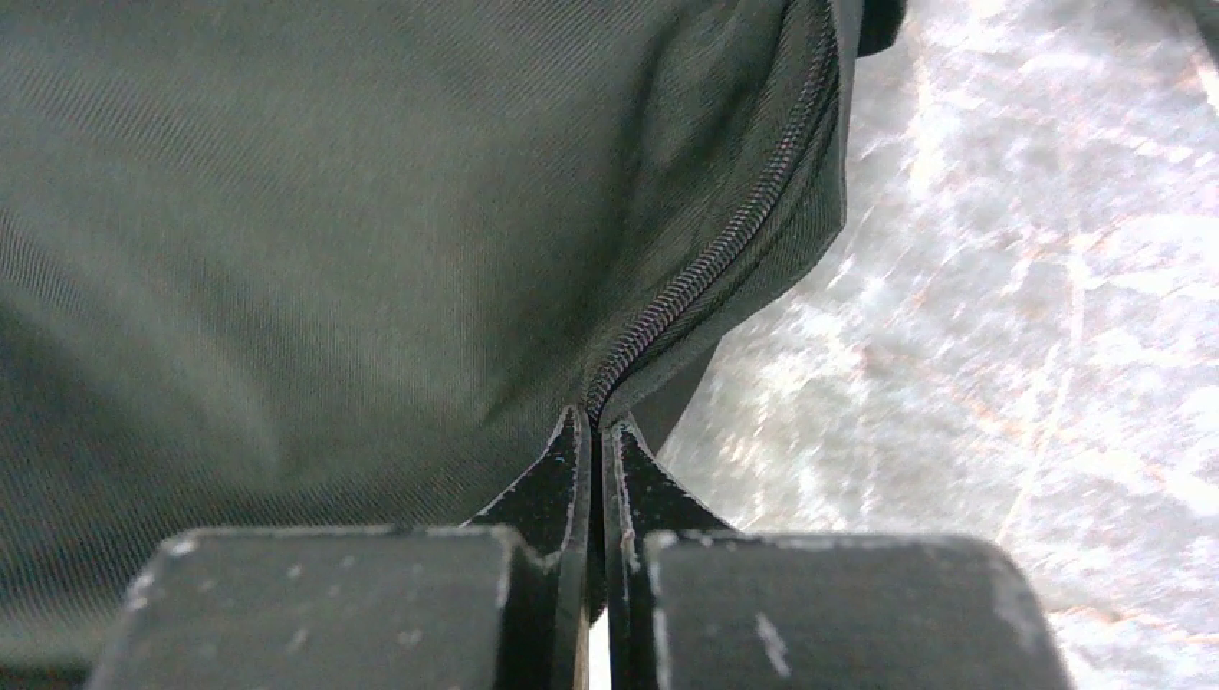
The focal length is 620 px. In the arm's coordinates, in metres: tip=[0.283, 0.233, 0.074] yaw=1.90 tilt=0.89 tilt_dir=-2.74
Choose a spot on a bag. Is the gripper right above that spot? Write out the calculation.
Bag: at (396, 223)
Spot straight below the gripper: (616, 398)
Error right in the image: about -0.069 m
Error up in the image: about 0.056 m
Image right, in the arm's axes = (cos(yaw), sin(yaw)) = (cos(1.90), sin(1.90)) = (-0.323, 0.946)
Image up, in the arm's axes = (-sin(yaw), cos(yaw)) = (-0.946, -0.323)
Move = error right * image right + error up * image up = -0.069 * (-0.323, 0.946) + 0.056 * (-0.946, -0.323) = (-0.031, -0.083) m
Goal = tip + move = (0.283, 0.233) + (-0.031, -0.083) = (0.252, 0.150) m
Distance to move = sqrt((-0.031)^2 + (-0.083)^2) = 0.089 m
Lined up (within 0.02 m)? 0.089 >= 0.02, so no
